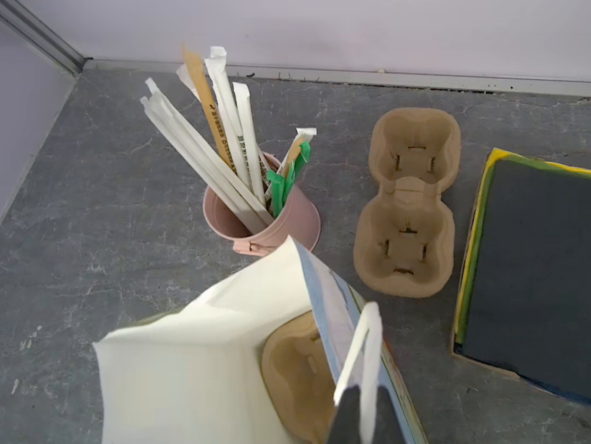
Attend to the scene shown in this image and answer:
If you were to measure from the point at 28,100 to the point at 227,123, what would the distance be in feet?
1.868

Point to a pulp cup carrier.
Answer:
[293, 377]

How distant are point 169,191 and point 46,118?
0.370 metres

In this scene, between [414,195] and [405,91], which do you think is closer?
[414,195]

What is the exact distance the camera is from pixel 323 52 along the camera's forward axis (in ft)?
1.765

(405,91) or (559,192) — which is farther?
(405,91)

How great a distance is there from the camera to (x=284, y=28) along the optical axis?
1.720ft

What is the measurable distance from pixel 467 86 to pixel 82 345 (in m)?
0.619

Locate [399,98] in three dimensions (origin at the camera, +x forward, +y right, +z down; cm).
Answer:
(48.7, 15.0, -16.7)

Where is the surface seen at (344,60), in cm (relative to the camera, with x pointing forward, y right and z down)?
(53.7, 7.8, -23.4)

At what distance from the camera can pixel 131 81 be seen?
2.253 ft

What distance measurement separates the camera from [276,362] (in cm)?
35.4

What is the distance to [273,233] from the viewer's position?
379 millimetres

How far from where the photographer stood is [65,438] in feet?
1.666

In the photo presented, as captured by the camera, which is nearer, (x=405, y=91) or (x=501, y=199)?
(x=501, y=199)

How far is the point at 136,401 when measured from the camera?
8.02 inches

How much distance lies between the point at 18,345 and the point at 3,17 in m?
0.490

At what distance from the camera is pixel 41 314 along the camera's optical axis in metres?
0.585
